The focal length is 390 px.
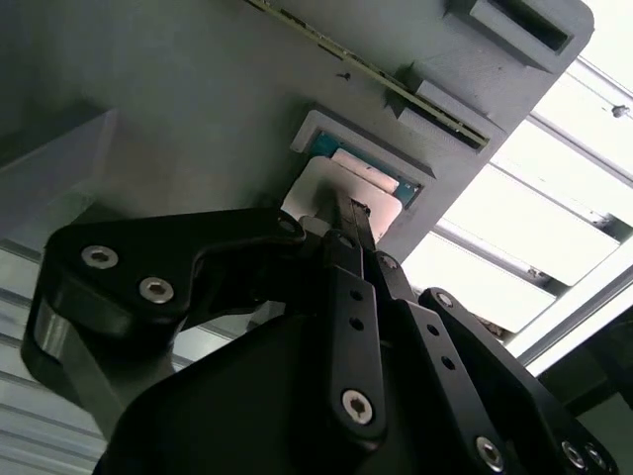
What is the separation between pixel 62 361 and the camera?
0.074 meters

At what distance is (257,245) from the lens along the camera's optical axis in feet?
0.348

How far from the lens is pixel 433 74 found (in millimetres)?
144

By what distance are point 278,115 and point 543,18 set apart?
9.3 cm

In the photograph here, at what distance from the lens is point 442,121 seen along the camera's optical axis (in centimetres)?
13.2

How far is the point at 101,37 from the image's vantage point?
0.469 feet

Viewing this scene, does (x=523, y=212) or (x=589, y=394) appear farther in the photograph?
(x=589, y=394)

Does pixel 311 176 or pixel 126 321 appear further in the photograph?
pixel 311 176

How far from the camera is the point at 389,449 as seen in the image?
6.6 cm

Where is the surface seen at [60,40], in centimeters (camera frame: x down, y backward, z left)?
(-7.2, -14.4, 9.5)

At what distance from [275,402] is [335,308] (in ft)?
0.081

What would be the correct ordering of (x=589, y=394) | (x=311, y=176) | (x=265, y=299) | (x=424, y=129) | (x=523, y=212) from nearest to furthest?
(x=265, y=299), (x=424, y=129), (x=311, y=176), (x=523, y=212), (x=589, y=394)

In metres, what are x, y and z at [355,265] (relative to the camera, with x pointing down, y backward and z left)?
(0.009, -0.116, -0.012)

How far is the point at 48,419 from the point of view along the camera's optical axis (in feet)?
0.943

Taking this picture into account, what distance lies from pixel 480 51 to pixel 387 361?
0.115 meters

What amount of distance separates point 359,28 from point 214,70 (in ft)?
0.184

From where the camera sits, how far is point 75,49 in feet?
0.478

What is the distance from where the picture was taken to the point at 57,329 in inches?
2.83

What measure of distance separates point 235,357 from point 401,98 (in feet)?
0.345

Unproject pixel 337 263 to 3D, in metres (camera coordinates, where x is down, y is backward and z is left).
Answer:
(0.008, -0.112, -0.006)

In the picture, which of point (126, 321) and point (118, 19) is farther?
point (118, 19)

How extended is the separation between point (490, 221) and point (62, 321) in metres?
0.173

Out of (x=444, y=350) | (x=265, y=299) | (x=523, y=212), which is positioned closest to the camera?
(x=444, y=350)
